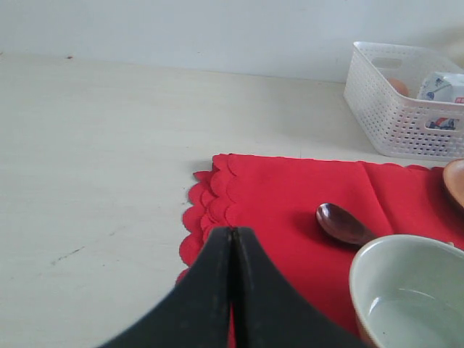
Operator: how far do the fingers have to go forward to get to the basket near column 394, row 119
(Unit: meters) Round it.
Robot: The fingertips would come level with the basket near column 394, row 119 after a forward move of 0.34 meters.
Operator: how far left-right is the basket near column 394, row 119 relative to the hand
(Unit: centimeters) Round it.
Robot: The lateral move that lines the hand up with the basket near column 394, row 119 is 21 centimeters to the right.
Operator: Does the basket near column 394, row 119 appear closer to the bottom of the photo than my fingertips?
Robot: No.
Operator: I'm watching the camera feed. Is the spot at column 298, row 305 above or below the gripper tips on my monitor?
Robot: In the picture, the spot at column 298, row 305 is below the gripper tips.
